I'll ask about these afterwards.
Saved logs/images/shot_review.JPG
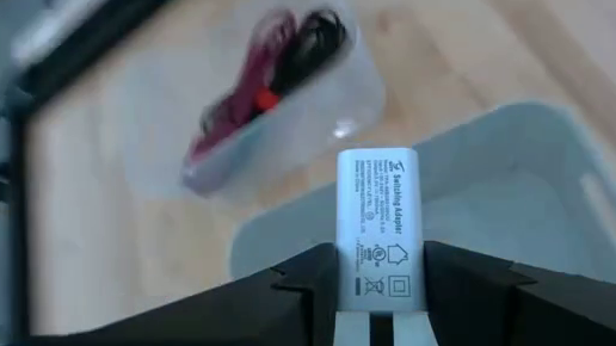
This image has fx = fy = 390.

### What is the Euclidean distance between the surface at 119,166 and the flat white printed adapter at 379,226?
392 millimeters

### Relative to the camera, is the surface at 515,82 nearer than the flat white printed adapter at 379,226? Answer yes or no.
no

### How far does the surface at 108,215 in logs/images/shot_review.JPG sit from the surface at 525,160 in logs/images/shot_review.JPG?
387 millimeters

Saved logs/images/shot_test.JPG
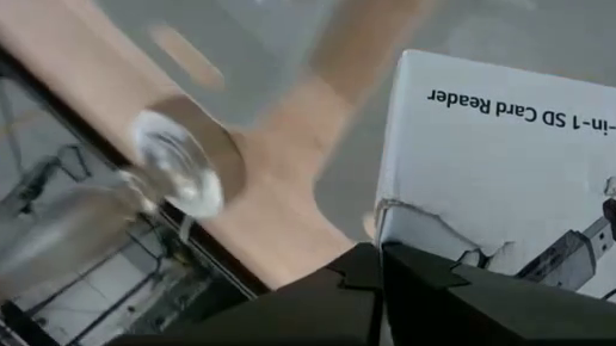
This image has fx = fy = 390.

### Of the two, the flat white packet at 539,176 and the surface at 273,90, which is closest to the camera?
the flat white packet at 539,176

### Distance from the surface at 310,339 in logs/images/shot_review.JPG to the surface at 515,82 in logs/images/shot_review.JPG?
247 millimeters

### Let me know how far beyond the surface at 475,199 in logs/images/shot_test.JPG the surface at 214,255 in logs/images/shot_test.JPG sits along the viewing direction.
387 millimeters

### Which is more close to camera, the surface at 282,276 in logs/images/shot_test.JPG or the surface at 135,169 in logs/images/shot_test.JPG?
the surface at 135,169 in logs/images/shot_test.JPG

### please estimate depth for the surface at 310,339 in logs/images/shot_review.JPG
65 millimeters

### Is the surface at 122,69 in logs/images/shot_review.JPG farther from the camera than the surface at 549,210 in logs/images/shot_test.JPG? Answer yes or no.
yes

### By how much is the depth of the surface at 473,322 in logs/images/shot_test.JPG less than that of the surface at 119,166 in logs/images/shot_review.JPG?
374 millimeters

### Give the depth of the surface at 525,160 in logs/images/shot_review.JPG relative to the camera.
221 millimeters

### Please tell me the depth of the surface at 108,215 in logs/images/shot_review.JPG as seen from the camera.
410 millimeters

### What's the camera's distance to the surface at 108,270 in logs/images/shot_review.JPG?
387 millimeters

